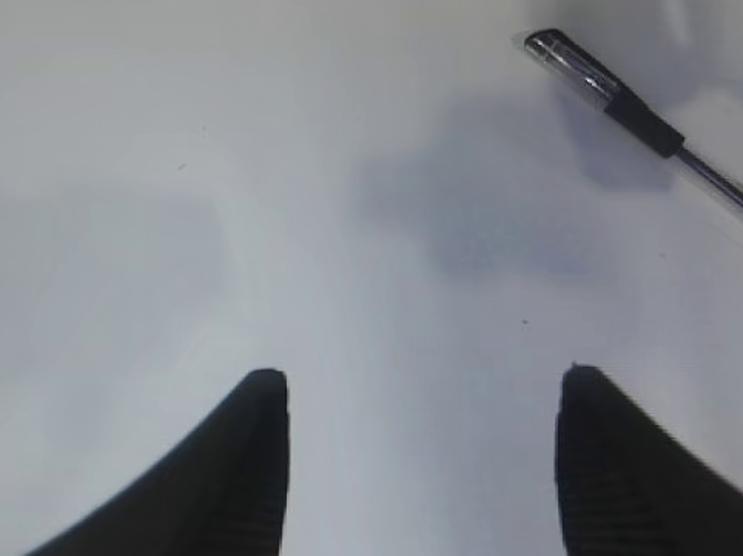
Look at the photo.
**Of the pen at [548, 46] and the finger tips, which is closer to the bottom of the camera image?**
the finger tips

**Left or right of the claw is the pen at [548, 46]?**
right

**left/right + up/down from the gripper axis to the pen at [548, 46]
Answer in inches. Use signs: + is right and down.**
[1.9, -1.3]

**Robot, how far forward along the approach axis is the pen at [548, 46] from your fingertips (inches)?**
7.3

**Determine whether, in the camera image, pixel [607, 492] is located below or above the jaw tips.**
below

